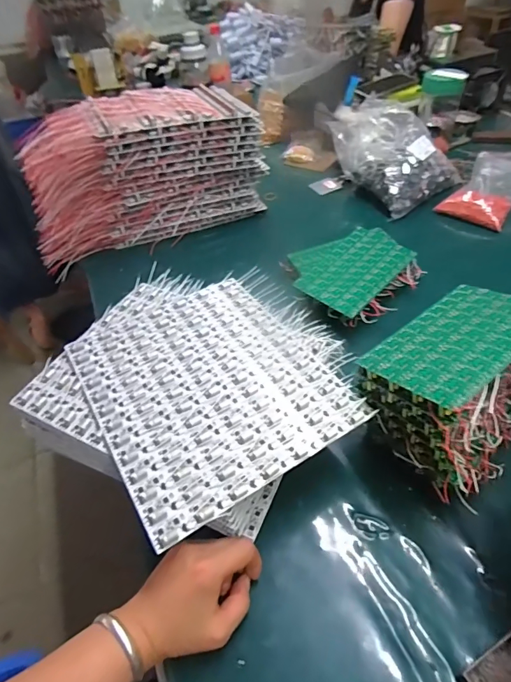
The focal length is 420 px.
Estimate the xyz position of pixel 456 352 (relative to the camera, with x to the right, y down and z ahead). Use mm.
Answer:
(196, 11, 412)

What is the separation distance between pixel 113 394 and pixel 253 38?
5.350ft

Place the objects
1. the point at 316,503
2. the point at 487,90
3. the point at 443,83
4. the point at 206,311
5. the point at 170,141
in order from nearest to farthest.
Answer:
the point at 316,503 → the point at 206,311 → the point at 170,141 → the point at 443,83 → the point at 487,90

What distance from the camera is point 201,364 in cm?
48.8

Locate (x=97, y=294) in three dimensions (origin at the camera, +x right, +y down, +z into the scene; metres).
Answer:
(-0.268, -0.079, 0.718)

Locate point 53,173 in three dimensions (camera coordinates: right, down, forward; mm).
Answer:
(-337, -280, 705)

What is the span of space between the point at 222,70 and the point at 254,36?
594 mm

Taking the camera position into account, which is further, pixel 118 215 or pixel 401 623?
pixel 118 215

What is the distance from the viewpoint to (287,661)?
0.359 metres

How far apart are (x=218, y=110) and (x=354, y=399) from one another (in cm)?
60.9

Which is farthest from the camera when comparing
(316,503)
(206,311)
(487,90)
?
(487,90)

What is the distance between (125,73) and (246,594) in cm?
152.3

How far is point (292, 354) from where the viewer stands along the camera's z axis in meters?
0.492

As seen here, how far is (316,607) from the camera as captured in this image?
1.263 feet

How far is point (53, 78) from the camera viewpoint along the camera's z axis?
1961mm

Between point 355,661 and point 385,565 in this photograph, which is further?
point 385,565

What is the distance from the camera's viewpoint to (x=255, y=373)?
47.7 cm

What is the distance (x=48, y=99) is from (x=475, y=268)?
2218 millimetres

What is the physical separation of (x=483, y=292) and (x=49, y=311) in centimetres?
154.9

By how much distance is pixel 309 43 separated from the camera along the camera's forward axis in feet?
3.846

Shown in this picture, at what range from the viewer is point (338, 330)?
63.4cm

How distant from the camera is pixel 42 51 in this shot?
210.0 centimetres

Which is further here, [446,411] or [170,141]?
[170,141]
